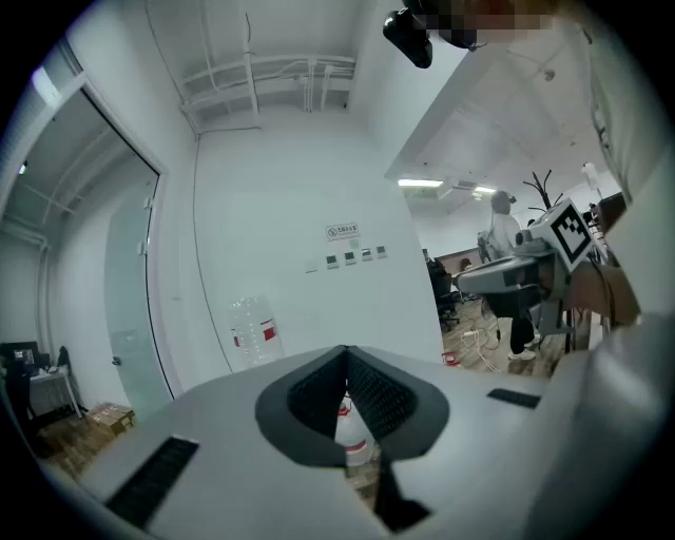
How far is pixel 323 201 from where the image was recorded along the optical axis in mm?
1205

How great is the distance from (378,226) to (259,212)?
0.934 metres

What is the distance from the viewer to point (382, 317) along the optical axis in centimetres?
114.6

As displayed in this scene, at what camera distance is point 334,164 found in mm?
1291

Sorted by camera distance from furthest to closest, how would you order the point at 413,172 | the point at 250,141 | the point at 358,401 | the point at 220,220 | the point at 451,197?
the point at 451,197, the point at 413,172, the point at 250,141, the point at 220,220, the point at 358,401

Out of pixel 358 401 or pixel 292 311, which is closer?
pixel 358 401

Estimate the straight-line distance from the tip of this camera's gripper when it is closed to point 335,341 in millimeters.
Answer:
1049

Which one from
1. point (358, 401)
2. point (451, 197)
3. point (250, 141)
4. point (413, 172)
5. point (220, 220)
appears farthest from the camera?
point (451, 197)

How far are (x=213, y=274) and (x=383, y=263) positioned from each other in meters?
1.261

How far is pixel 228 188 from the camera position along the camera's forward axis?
1.067 metres

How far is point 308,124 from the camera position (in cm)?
132.7

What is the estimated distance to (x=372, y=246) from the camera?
1222 millimetres

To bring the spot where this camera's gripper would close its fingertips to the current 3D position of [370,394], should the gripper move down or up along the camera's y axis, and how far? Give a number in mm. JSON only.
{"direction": "down", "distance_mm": 19}

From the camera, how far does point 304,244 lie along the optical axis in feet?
3.678

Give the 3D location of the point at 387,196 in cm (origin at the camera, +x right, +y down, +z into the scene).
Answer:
(43.4, -65.5, 133.9)

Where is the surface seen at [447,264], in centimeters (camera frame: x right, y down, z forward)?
(320.2, -13.6, 419.7)

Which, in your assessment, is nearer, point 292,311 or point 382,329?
point 292,311

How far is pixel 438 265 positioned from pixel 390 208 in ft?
7.314

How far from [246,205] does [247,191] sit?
13.0 cm

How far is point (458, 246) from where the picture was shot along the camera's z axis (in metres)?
4.179

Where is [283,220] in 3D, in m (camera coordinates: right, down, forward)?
(-0.418, -0.355, 1.117)

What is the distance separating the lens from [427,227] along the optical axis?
4.062 meters

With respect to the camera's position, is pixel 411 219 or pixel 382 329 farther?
pixel 411 219

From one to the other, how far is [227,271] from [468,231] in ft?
20.398

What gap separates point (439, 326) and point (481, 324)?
2003 millimetres

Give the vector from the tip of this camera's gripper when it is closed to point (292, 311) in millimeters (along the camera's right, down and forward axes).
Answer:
(-324, 237, 922)

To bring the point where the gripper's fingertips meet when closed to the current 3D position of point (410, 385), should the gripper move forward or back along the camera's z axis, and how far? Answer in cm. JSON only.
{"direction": "back", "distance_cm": 5.6}
